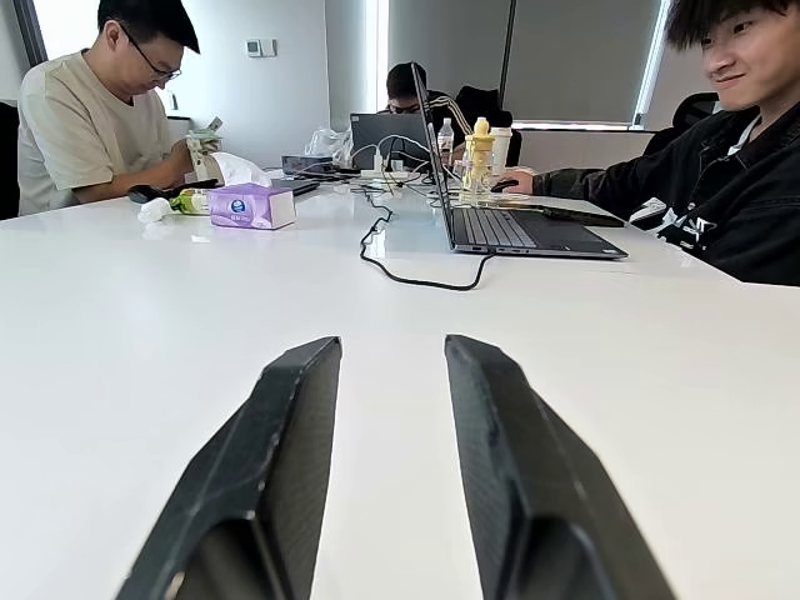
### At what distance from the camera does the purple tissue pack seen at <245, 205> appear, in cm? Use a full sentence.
The purple tissue pack seen at <245, 205> has a depth from the camera of 66.6 centimetres.

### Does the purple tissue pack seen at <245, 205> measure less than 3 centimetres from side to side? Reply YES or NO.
NO

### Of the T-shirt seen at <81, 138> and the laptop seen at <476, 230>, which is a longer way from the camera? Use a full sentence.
When the T-shirt seen at <81, 138> and the laptop seen at <476, 230> are compared by camera distance, the farther is the T-shirt.

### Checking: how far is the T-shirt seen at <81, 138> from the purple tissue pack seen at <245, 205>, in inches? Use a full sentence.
From the T-shirt seen at <81, 138> to the purple tissue pack seen at <245, 205> it is 23.5 inches.

